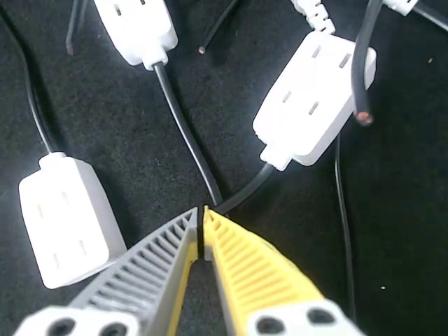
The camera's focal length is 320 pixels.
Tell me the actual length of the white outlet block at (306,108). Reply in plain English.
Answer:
Probably 0.055 meters.
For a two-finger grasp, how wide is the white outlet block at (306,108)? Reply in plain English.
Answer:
0.032 meters wide.
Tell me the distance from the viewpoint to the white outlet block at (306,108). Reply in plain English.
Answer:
0.124 meters from the camera.
